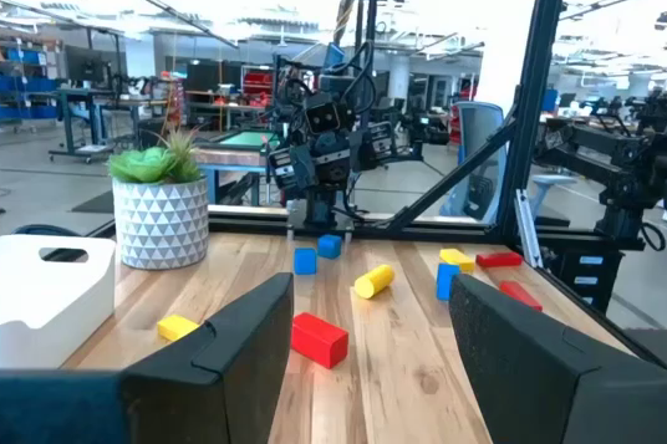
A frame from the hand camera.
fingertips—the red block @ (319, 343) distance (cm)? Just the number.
31.2
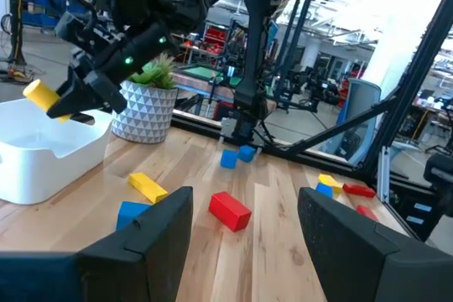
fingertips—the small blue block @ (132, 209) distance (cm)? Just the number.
26.6
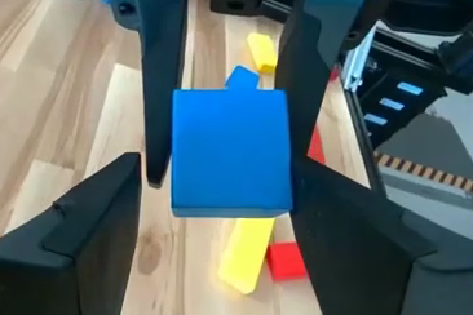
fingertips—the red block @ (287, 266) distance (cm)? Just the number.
28.8
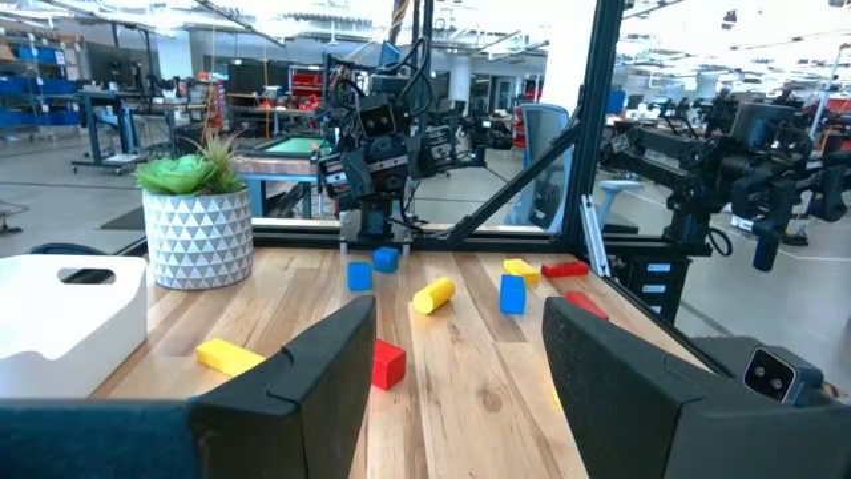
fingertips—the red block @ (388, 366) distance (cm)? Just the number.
30.2
